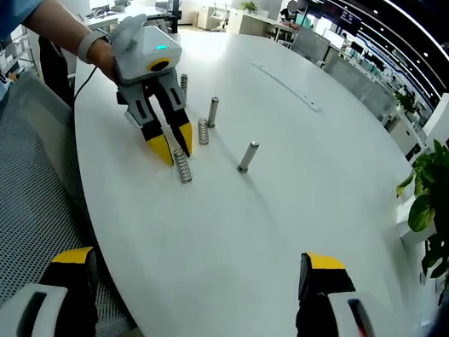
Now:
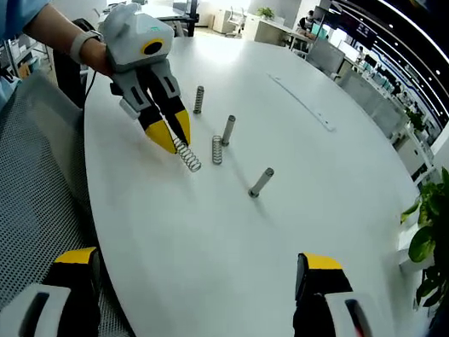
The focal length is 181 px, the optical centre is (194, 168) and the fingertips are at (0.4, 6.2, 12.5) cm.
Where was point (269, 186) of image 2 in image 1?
[257, 160]
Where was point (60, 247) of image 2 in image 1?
[56, 240]
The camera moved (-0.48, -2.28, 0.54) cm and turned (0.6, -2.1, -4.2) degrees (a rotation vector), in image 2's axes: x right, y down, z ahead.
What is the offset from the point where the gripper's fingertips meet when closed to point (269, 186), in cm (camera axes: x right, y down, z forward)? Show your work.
Same point in image 1: (257, 160)
Lens distortion: too large to triangulate
Depth by eye ≈ 27.2 cm
Right of the camera ≈ 12.1 cm
Down from the camera ≈ 2.9 cm
From the fingertips = (right, down, depth) - fingertips = (12.1, 2.9, 27.2) - (0.4, 6.2, 12.5) = (11.7, -3.3, 14.7) cm
Between the fingers? no
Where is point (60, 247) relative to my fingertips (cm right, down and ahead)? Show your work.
Same point in image 1: (56, 240)
Lens distortion: too large to triangulate
Depth by eye ≈ 16.5 cm
Right of the camera ≈ -16.7 cm
Down from the camera ≈ 10.0 cm
From the fingertips = (right, down, depth) - fingertips = (-16.7, 10.0, 16.5) - (0.4, 6.2, 12.5) = (-17.1, 3.8, 4.0) cm
Between the fingers? no
